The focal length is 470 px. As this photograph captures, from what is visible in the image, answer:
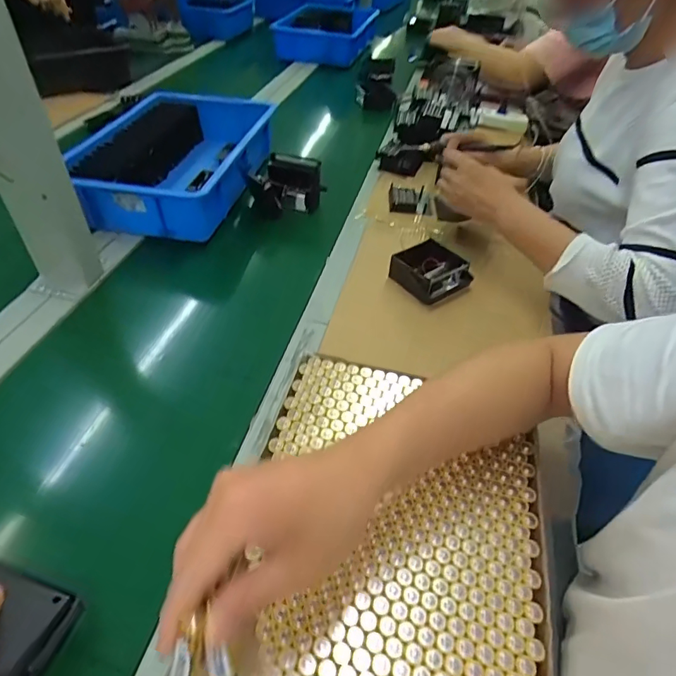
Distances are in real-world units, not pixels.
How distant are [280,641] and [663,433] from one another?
0.299 meters

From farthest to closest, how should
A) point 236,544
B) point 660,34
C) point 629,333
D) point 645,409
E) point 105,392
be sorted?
point 105,392 > point 660,34 > point 629,333 > point 645,409 > point 236,544

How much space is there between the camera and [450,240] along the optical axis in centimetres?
82.9

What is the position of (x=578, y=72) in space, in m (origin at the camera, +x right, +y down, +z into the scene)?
(0.630, -0.696, 1.237)

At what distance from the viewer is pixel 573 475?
50.7cm

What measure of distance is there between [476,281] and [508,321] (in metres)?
0.092

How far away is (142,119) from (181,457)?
2.221ft

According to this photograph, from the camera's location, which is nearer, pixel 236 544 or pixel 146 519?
pixel 236 544

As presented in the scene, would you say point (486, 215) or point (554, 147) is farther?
point (554, 147)

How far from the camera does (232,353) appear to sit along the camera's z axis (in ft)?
3.031

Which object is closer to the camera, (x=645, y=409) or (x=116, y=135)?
(x=645, y=409)

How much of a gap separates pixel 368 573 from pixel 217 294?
64.4 centimetres

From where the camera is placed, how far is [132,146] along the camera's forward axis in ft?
2.830

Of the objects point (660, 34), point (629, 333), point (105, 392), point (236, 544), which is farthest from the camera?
point (105, 392)

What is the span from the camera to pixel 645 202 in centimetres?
54.9

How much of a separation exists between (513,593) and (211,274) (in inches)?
28.13

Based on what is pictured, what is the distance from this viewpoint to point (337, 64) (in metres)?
1.528

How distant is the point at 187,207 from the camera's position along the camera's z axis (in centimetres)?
71.4

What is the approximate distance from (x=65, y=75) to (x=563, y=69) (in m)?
1.345

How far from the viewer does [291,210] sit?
87.7cm

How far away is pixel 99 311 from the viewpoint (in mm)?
794

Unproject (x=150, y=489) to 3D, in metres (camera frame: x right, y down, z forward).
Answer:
(-0.364, 0.294, 0.914)

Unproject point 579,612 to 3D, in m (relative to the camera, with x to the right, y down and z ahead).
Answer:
(0.171, 0.194, 0.333)
